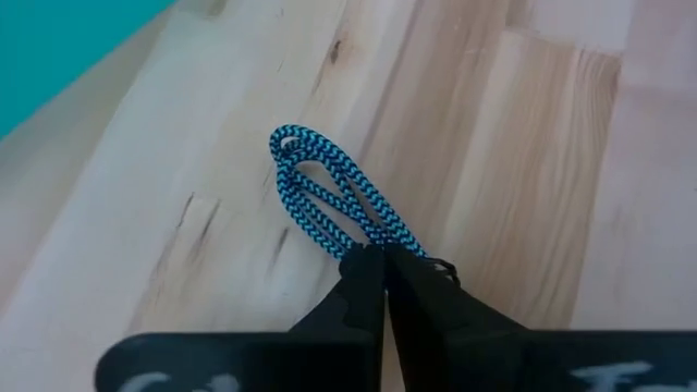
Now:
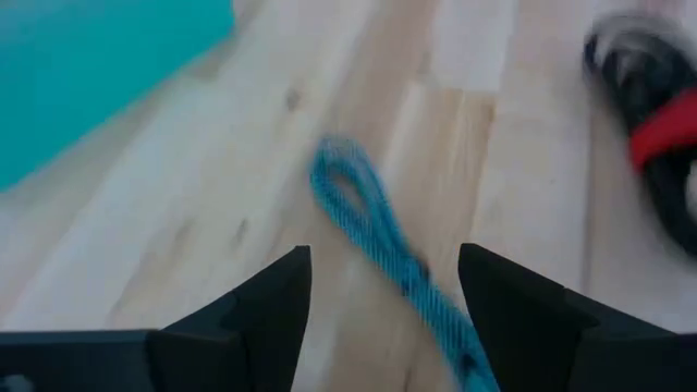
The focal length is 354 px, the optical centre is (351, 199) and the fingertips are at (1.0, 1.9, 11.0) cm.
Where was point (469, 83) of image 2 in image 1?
[584, 38]
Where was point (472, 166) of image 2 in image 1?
[588, 153]
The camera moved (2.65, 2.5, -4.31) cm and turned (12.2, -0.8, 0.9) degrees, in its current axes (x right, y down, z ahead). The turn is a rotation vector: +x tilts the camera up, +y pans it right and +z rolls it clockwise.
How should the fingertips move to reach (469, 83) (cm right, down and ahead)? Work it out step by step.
In image 1: (584, 38)
Lens distortion: small
With the camera's turn undone = (584, 38) rotated by (-12.2, 0.8, -0.9) degrees = (573, 118)
Parallax in x = 573 − 469 = 104 px
Pixels from centre = 573 − 351 = 222 px
Depth = (focal length × move right − pixels from centre × move ahead) / parallax = (354 × 2.65 − 222 × (-4.31)) / 104 = (938.1 − (-956.82)) / 104 = 1894.92 / 104 = 18.2 cm
Right of the camera = (x − centre x) × depth / focal length = (469 − 351) × 18.2 / 354 = 6.1 cm
Down from the camera = (y − centre y) × depth / focal length = (83 − 199) × 18.2 / 354 = -6.0 cm
From the fingertips = (right, down, depth) − fingertips = (6.1, -6.0, 18.2) − (1.0, 1.9, 11.0) = (5.1, -7.9, 7.2) cm
Is that point where the fingertips would close? no
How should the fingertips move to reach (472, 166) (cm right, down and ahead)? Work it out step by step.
In image 1: (588, 153)
Lens distortion: small
With the camera's turn undone = (588, 153) rotated by (-12.2, 0.8, -0.9) degrees = (594, 225)
Parallax in x = 594 − 472 = 122 px
Pixels from centre = 594 − 351 = 243 px
Depth = (focal length × move right − pixels from centre × move ahead) / parallax = (354 × 2.65 − 243 × (-4.31)) / 122 = (938.1 − (-1047.33)) / 122 = 1985.43 / 122 = 16.3 cm
Right of the camera = (x − centre x) × depth / focal length = (472 − 351) × 16.3 / 354 = 5.6 cm
Down from the camera = (y − centre y) × depth / focal length = (166 − 199) × 16.3 / 354 = -1.5 cm
From the fingertips = (right, down, depth) − fingertips = (5.6, -1.5, 16.3) − (1.0, 1.9, 11.0) = (4.6, -3.4, 5.3) cm
Is that point where the fingertips would close? no
